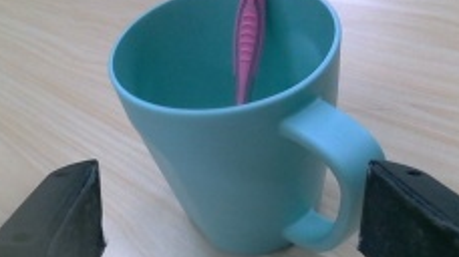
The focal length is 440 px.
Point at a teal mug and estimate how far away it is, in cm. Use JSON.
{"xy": [244, 157], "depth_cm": 15.1}
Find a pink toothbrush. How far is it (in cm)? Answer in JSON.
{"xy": [250, 31], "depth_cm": 18.4}
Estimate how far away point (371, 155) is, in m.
0.13
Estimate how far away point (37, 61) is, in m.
0.39
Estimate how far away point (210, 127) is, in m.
0.14
